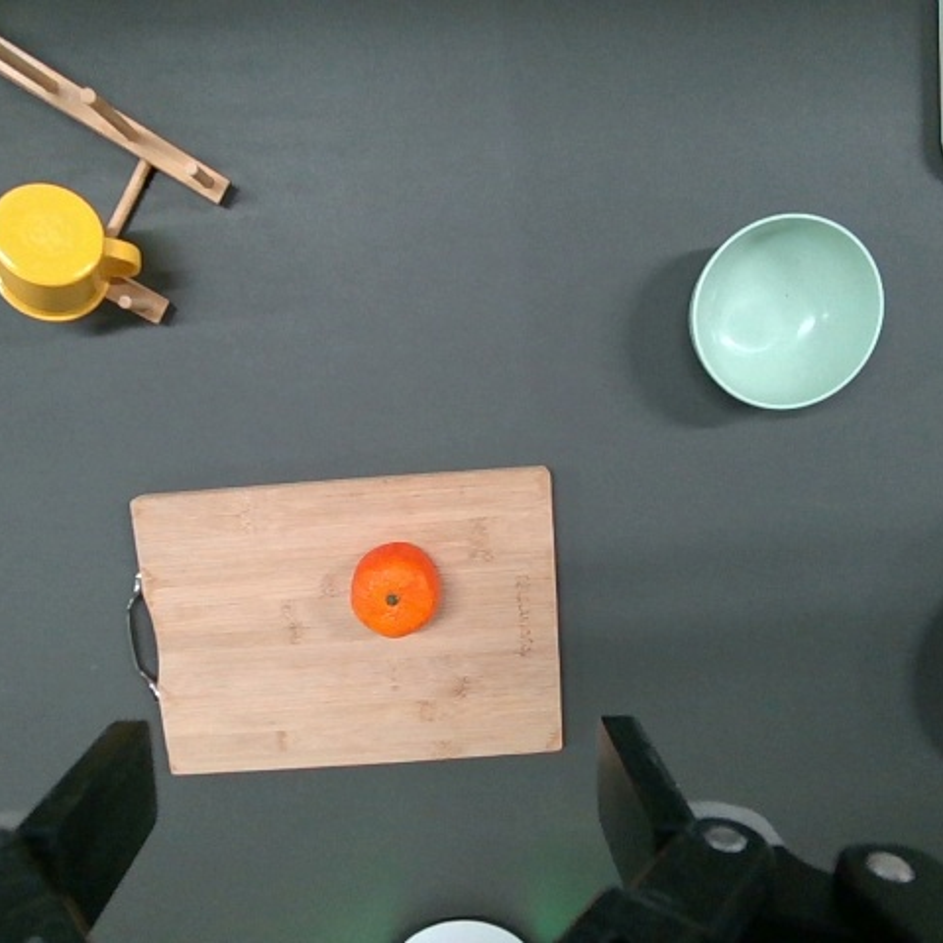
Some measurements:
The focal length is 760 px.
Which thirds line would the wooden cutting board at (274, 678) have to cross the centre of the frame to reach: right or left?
right

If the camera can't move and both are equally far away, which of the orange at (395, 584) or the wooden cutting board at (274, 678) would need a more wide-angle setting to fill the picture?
the wooden cutting board

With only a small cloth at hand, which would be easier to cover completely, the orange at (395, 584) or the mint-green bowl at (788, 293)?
the orange

